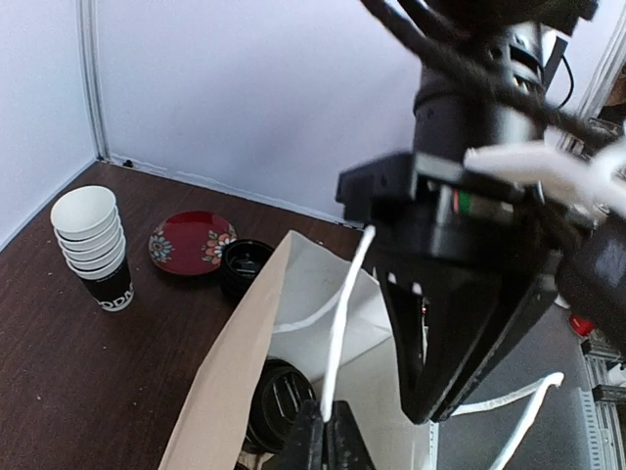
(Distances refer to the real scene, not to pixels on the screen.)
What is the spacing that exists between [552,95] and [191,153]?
0.757 meters

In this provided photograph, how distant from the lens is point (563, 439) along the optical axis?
0.390m

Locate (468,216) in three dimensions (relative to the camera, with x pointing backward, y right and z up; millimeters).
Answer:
(-87, 41, 8)

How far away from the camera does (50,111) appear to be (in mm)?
502

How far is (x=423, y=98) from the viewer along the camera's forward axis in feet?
0.386

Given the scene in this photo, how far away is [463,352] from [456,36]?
0.381ft

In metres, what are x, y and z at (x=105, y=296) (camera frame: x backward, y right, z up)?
(-0.392, -0.305, -0.072)

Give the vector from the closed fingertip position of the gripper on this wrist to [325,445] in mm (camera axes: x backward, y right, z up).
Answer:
(19, 0, 2)

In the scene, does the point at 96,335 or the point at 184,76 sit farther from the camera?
the point at 184,76

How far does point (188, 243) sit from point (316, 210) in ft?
0.996

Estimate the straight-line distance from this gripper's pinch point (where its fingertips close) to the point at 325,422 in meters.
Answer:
0.014

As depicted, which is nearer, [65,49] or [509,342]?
[509,342]

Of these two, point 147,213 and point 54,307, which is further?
point 147,213

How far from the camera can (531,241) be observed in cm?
9.3

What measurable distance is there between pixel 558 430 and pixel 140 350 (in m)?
0.681

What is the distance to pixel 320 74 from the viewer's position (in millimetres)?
537

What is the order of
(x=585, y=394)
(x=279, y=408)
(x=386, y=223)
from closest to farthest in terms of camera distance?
(x=386, y=223) → (x=279, y=408) → (x=585, y=394)

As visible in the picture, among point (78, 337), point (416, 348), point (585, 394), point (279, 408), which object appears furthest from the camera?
point (585, 394)

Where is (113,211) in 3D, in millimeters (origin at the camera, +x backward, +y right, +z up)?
(-339, -248, 40)

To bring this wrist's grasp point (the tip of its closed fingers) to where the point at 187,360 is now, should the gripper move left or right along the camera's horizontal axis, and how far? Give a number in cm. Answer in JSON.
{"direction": "left", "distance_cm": 18.5}

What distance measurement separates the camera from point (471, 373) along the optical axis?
0.111m

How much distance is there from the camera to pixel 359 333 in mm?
253

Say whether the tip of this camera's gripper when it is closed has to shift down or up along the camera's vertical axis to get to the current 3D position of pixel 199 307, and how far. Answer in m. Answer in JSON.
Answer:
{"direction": "down", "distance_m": 0.042}

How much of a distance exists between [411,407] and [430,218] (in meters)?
0.084

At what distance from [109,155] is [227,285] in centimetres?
58.0

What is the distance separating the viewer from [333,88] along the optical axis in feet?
1.810

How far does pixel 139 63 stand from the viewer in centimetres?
55.8
